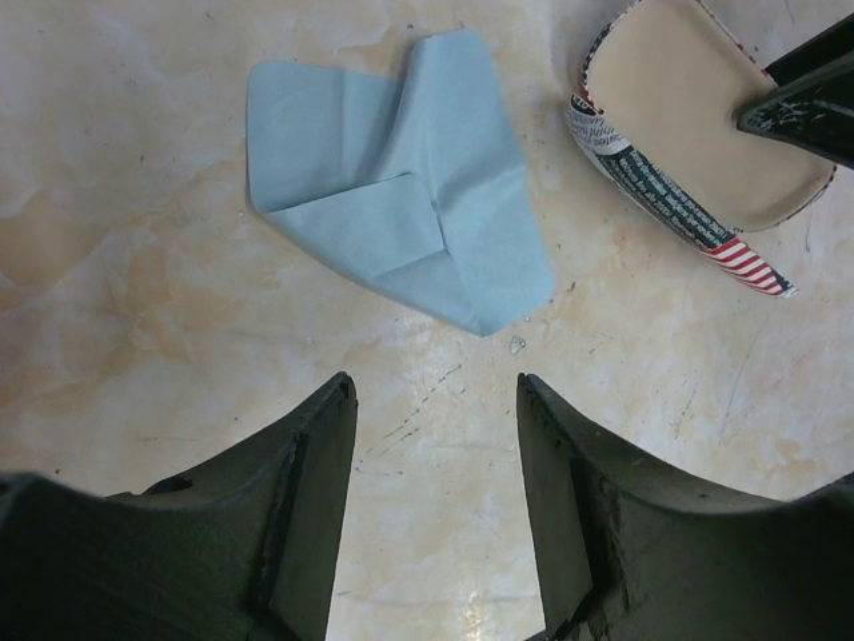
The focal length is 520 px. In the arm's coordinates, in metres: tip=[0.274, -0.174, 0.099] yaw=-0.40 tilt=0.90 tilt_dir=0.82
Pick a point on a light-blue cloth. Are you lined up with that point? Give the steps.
Light-blue cloth: at (402, 187)
Where the gripper would land if it went straight down: (362, 356)
Error right in the picture ≈ 0.016 m
Error up in the picture ≈ 0.073 m
Picture right, in the arm's axes = (cos(yaw), sin(yaw)) = (cos(-0.40), sin(-0.40)) = (0.921, -0.389)
Picture up, in the arm's axes = (-sin(yaw), cos(yaw)) = (0.389, 0.921)
Move = error right · picture right + error up · picture up = 0.016 · (0.921, -0.389) + 0.073 · (0.389, 0.921) = (0.043, 0.061) m
Target = tip + move = (0.274, -0.174) + (0.043, 0.061) = (0.317, -0.113) m
Distance to move = √(0.043² + 0.061²) = 0.075 m
Lined up (within 0.02 m)? 0.075 ≥ 0.02, so no
